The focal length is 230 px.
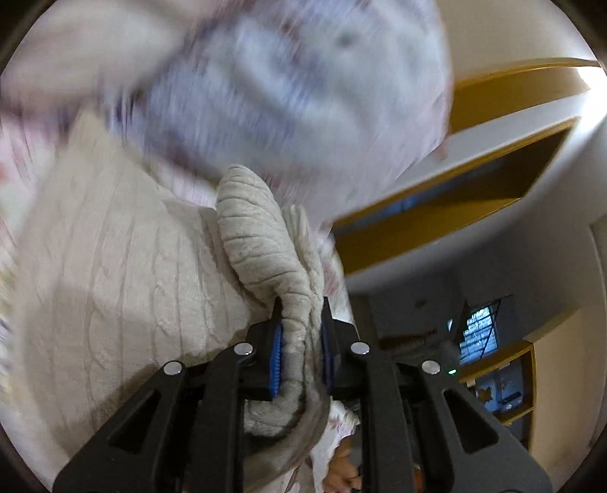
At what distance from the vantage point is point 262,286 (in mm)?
115

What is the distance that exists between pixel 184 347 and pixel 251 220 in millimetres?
70

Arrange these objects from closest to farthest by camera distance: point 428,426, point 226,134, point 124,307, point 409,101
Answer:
point 428,426, point 124,307, point 226,134, point 409,101

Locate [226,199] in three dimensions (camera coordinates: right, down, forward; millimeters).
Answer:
(-41, -27, 121)

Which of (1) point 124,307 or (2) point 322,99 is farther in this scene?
(2) point 322,99

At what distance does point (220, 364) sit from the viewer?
0.068 m

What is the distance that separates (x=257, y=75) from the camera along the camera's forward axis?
16.9 centimetres

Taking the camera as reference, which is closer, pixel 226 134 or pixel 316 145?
pixel 226 134

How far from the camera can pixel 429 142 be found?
369 millimetres

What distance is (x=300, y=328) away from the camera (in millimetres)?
95

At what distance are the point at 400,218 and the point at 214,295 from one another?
1.608m

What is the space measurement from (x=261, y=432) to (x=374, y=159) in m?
0.360

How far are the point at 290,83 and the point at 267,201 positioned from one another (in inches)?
5.78

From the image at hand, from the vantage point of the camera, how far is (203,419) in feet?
0.148

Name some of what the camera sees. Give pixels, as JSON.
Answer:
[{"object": "knit garment", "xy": [114, 266]}]

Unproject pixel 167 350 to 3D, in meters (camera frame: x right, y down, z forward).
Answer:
(-0.058, 0.044, 0.081)

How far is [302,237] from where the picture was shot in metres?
0.134

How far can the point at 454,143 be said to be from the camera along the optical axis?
21.82 inches
